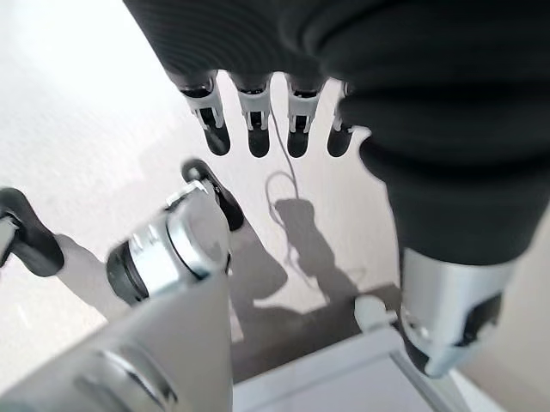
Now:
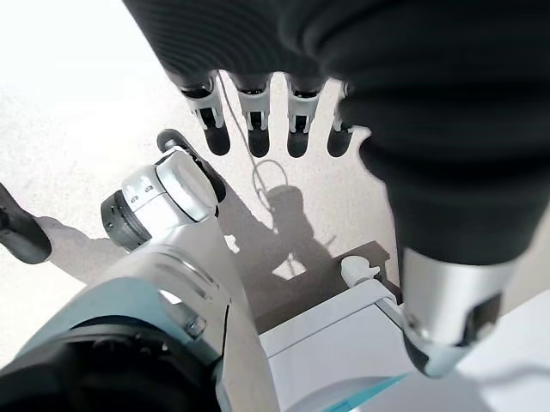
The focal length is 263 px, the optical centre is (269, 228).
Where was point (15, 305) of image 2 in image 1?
[21, 317]
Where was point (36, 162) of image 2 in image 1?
[61, 179]
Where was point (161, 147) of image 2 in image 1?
[184, 175]
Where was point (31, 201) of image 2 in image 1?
[52, 216]
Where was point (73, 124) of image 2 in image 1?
[101, 145]
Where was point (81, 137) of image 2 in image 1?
[107, 158]
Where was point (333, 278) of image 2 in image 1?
[345, 318]
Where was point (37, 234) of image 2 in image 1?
[51, 250]
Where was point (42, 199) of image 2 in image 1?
[63, 215]
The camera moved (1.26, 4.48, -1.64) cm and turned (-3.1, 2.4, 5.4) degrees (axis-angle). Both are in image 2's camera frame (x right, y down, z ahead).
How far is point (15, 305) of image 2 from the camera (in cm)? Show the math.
Match in image 1: (21, 317)
Lens distortion: too large to triangulate
Depth by eye ≈ 62.4 cm
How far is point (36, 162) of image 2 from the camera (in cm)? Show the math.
Match in image 1: (61, 179)
Lens distortion: too large to triangulate
Depth by eye ≈ 55.6 cm
